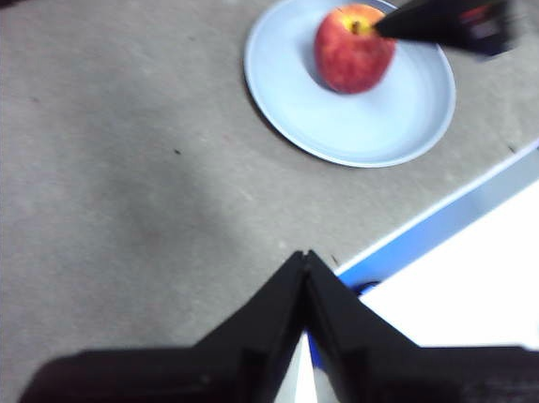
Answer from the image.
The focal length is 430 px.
If a crop mistakenly cut the apple out of the photo, which half was kept, right or left?
left
Turning the image 90 degrees clockwise, in which half would the apple land, top or bottom?
bottom
Viewed in portrait after a clockwise quarter-turn, does the blue plate at (381, 126) lie toward the bottom or top?
bottom
